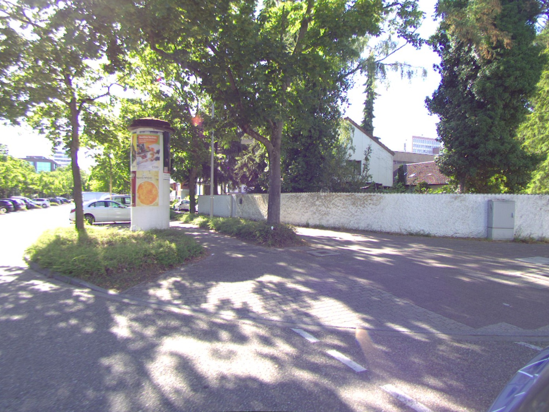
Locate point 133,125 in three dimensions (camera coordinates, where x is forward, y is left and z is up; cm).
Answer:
(1149, 486, 267)

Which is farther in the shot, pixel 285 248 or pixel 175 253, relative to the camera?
pixel 285 248

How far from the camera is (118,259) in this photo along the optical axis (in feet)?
21.5

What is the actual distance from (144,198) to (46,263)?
201 inches

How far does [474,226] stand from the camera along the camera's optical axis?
13058 millimetres

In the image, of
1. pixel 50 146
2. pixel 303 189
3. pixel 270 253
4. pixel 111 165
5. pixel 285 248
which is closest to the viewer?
pixel 270 253

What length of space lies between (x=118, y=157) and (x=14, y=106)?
426 inches

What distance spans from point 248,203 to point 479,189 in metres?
12.2

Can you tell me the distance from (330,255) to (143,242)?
4.70 meters

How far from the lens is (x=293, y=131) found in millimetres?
16680

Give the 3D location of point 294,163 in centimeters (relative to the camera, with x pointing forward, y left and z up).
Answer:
(1691, -99, 204)

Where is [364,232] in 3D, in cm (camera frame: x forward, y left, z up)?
(1333, -345, -100)

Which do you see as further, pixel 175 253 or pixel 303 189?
pixel 303 189

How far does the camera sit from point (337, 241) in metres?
10.9

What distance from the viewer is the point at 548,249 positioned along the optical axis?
10414 mm

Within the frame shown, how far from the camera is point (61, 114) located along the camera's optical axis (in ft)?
36.5

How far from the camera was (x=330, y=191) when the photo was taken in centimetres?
1520

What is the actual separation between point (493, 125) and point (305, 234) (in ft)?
26.7

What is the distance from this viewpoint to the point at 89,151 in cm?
2185

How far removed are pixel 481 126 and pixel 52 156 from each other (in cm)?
1602

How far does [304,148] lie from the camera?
1730 centimetres

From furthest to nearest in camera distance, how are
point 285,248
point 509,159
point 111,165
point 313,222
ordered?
1. point 111,165
2. point 313,222
3. point 509,159
4. point 285,248
